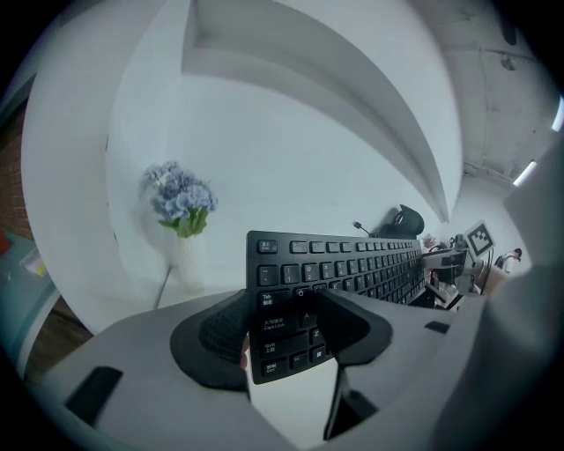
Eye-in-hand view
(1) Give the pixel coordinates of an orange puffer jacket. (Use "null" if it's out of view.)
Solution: null
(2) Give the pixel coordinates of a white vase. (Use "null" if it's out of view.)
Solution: 187,259
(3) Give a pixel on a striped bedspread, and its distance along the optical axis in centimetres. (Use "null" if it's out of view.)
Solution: null
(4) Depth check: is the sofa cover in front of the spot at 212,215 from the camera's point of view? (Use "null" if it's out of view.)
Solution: null
